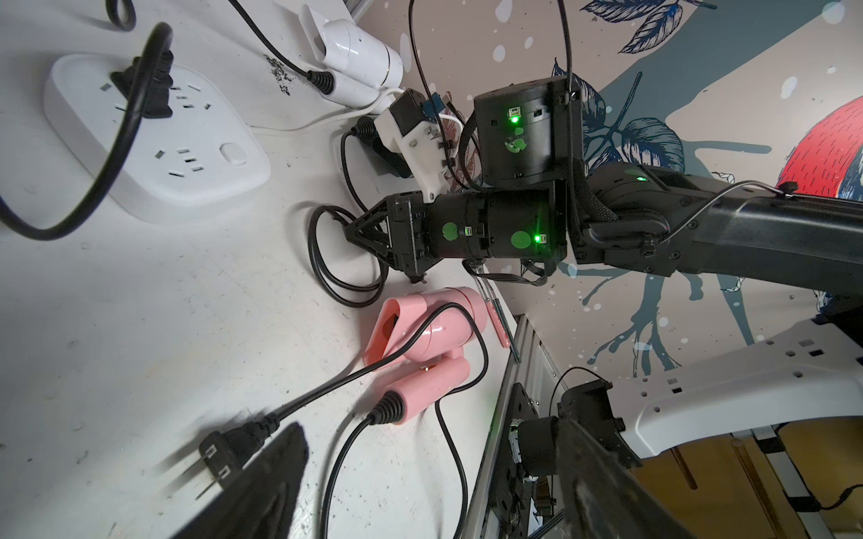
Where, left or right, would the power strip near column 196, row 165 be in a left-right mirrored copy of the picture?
right
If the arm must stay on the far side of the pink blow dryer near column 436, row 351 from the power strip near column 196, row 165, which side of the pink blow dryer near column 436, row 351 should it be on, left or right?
right
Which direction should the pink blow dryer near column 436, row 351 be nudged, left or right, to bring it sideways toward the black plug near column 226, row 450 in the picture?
left
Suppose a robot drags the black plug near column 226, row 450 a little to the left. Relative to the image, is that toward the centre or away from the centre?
away from the centre
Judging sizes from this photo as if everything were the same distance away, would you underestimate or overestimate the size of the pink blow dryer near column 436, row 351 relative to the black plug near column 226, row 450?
underestimate
